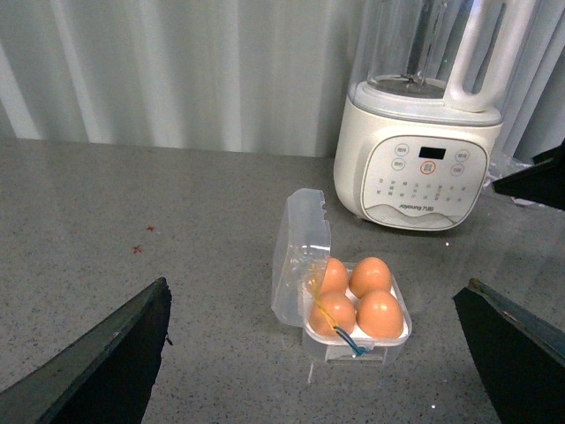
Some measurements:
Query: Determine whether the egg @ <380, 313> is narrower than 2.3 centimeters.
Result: no
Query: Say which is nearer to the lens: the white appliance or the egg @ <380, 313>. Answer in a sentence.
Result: It looks like the egg is nearer.
